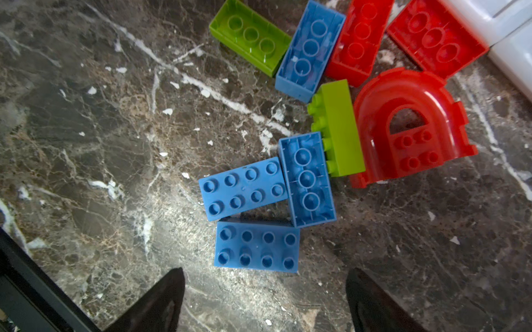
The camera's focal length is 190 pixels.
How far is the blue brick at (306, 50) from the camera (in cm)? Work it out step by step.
True span ≈ 3.2 cm
Opposite edges: (290, 43), (328, 60)
Apparent span = √((328 − 290)² + (60 − 43)²) = 42 px
Depth = focal length × true span ÷ apparent span = 190 × 3.2 ÷ 42 = 14.5 cm
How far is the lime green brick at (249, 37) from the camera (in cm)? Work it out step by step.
True span ≈ 3.4 cm
Opposite edges: (238, 53), (264, 18)
Apparent span = √((264 − 238)² + (53 − 18)²) = 44 px
Depth = focal length × true span ÷ apparent span = 190 × 3.4 ÷ 44 = 14.7 cm
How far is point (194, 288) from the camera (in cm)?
15.8
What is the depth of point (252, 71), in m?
0.167
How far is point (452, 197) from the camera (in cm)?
16.4
